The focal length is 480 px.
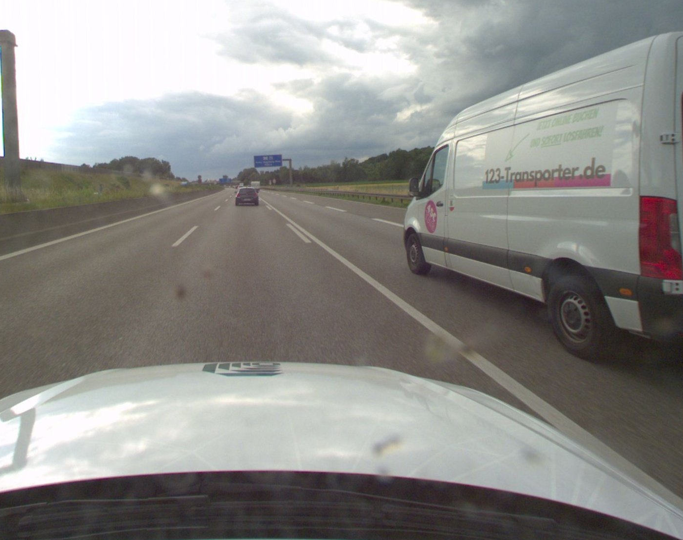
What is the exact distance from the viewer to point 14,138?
14.4m

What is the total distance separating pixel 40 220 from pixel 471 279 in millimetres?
12265

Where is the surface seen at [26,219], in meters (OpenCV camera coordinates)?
(-8.91, -1.26, 11.92)

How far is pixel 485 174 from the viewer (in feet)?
20.1

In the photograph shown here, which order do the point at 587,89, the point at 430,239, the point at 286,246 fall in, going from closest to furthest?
the point at 587,89 < the point at 430,239 < the point at 286,246

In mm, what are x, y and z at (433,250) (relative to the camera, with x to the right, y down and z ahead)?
(1281, -344, 7782)

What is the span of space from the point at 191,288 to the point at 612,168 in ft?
17.2

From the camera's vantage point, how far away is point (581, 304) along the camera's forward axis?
4725 millimetres

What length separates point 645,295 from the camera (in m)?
4.26

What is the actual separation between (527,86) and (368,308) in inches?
119

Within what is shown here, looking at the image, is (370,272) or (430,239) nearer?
(430,239)

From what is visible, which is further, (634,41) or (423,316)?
(423,316)

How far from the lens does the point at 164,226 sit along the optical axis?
1724 cm

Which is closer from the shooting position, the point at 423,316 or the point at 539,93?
the point at 539,93

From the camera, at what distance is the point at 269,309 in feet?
19.6

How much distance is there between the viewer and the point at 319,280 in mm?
7706

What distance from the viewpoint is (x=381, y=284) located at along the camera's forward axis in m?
7.58

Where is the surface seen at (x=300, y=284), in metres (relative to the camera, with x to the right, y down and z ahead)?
(-0.69, 0.21, 7.46)

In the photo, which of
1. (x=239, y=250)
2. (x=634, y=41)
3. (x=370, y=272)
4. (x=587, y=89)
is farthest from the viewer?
(x=239, y=250)

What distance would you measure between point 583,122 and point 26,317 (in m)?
6.05

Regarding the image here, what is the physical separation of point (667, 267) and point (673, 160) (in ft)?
2.35

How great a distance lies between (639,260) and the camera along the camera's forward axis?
160 inches

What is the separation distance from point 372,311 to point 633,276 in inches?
106
